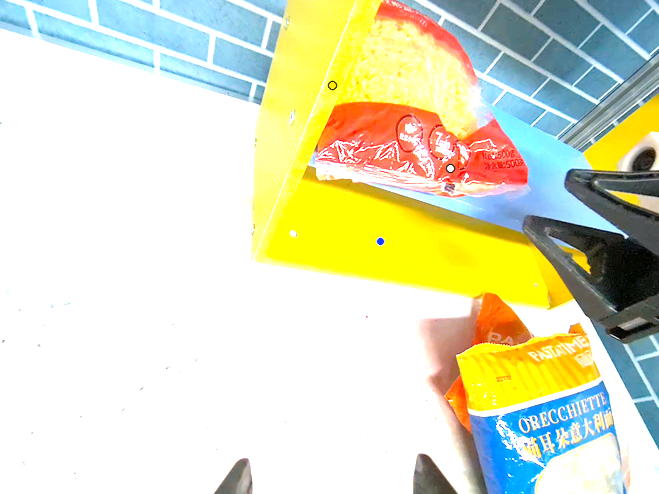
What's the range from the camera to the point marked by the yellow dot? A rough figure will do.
198 mm
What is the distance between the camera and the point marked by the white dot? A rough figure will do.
238 mm
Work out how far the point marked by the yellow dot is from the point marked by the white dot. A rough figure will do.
101 mm
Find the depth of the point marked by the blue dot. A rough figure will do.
417 mm
